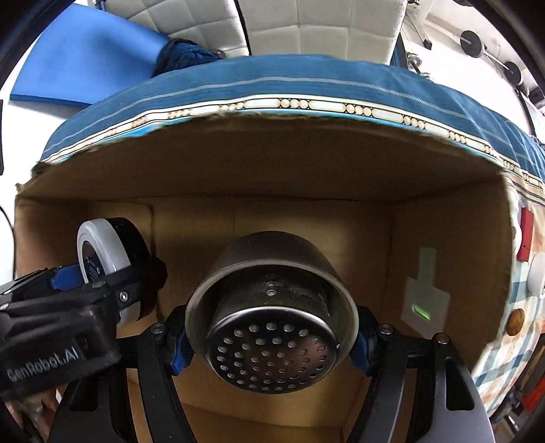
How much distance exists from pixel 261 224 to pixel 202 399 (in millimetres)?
207

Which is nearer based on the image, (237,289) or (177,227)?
(237,289)

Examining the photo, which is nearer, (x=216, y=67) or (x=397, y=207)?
(x=397, y=207)

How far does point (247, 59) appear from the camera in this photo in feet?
0.497

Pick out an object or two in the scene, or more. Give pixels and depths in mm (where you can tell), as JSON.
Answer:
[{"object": "blue mat", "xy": [85, 57]}, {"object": "white round jar", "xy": [538, 276]}, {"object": "brown nut", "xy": [515, 326]}, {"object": "red block", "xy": [526, 233]}, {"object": "steel perforated cup", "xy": [270, 317], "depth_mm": 67}]

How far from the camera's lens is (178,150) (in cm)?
7.0

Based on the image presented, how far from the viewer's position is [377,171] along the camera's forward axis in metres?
0.077

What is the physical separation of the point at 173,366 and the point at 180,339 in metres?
0.014

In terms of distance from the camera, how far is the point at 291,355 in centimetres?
7.2

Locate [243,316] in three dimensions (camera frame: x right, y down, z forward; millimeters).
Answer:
(-9, 29, 67)

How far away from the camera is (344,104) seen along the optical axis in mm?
140

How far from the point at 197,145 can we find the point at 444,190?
113 millimetres

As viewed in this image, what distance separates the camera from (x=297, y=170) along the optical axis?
91 mm

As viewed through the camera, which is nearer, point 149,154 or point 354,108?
point 149,154

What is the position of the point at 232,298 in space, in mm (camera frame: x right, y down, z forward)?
(-14, 26, 78)

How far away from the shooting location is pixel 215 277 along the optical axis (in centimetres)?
7.7

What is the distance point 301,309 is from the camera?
68 millimetres

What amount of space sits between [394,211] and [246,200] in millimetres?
112
